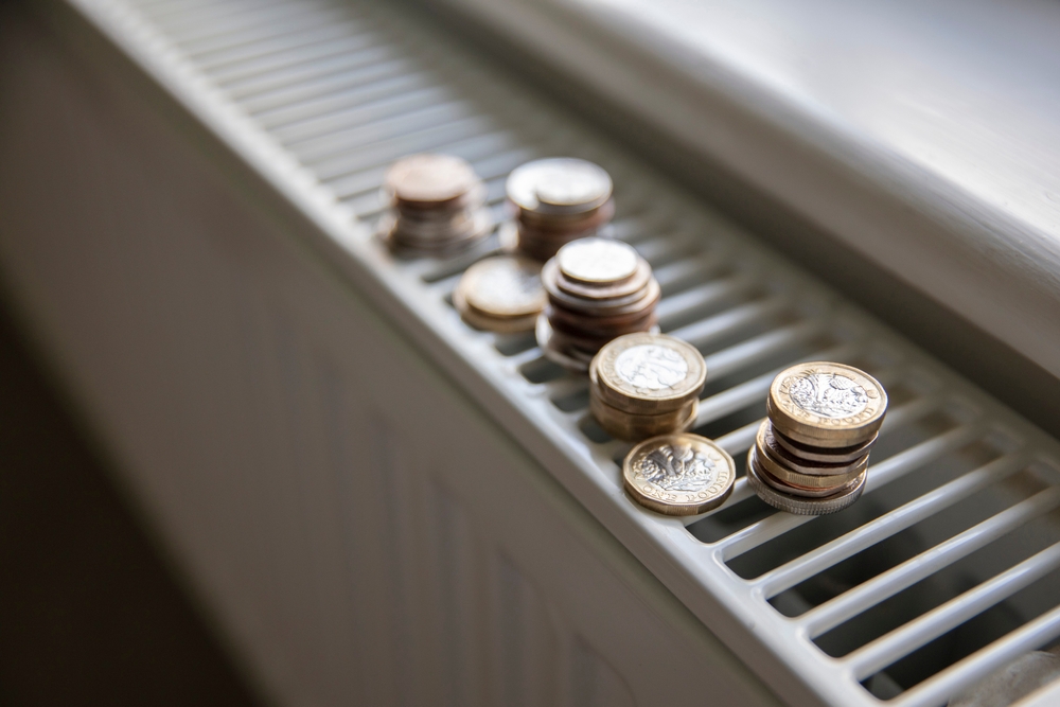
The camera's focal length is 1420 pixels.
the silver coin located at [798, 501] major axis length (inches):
0.9
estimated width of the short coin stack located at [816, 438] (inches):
0.9
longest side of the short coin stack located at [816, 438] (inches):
1.3
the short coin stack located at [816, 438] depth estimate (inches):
11.0
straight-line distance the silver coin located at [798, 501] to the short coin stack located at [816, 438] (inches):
0.6
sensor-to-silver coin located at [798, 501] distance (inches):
11.3
